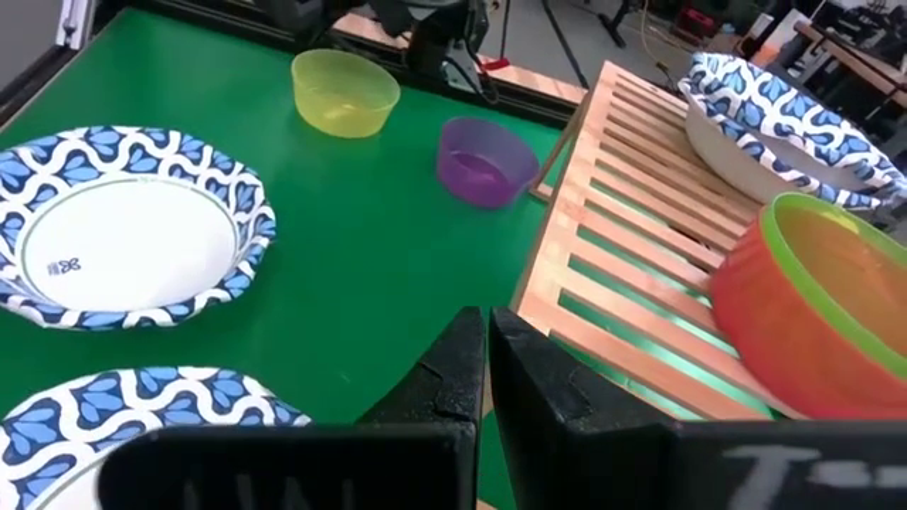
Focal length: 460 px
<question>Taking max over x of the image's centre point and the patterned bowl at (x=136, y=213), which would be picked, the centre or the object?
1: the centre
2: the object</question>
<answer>1: the centre</answer>
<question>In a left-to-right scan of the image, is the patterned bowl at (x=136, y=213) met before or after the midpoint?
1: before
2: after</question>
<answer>1: before</answer>
